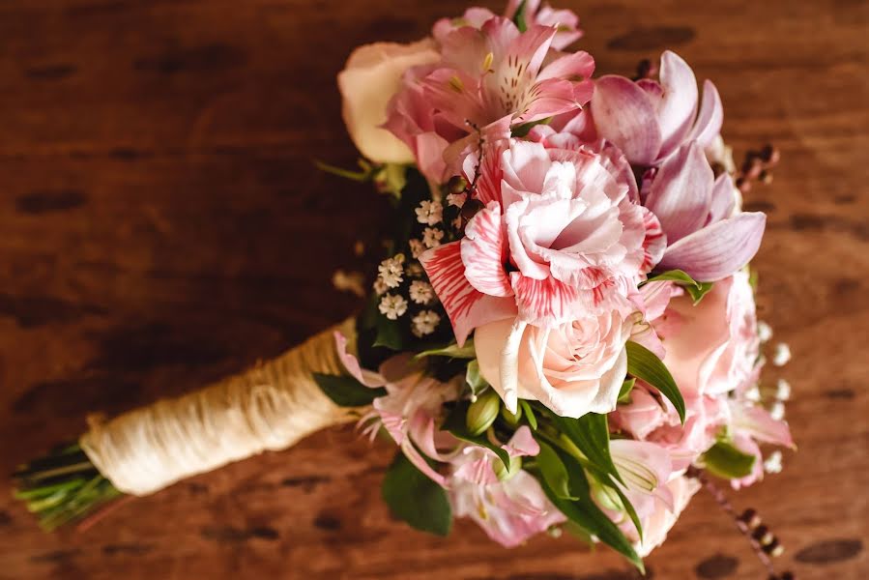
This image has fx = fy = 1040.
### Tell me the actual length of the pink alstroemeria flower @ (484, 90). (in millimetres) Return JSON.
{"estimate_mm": 77}

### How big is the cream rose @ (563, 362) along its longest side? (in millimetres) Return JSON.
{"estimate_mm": 50}

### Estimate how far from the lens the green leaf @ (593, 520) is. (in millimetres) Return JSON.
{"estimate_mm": 399}

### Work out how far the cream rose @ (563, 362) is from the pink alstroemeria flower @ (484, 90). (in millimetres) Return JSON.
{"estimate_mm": 104}

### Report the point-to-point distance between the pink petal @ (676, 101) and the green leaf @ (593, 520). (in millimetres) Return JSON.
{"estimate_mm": 161}

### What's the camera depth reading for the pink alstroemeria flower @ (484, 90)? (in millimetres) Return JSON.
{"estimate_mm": 378}

